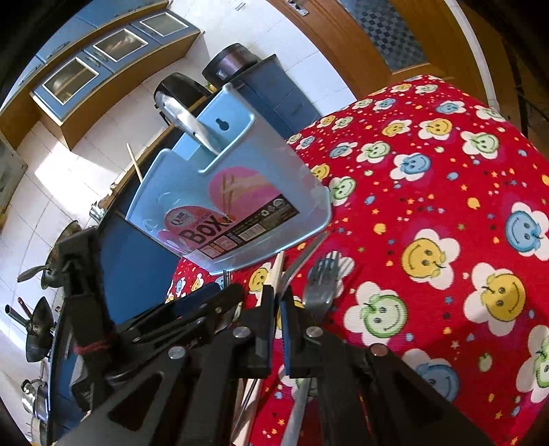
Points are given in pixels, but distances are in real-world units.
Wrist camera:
measured distance pixel (336, 210) to pixel (358, 310)	0.096 m
sensor-to-pixel (320, 229) distance	0.183 m
range pixel (121, 315) to pixel (320, 229)	0.684 m
pixel (336, 210) camera range	0.184 m
pixel (376, 126) distance to camera	0.210 m
pixel (121, 315) observed depth	0.516 m
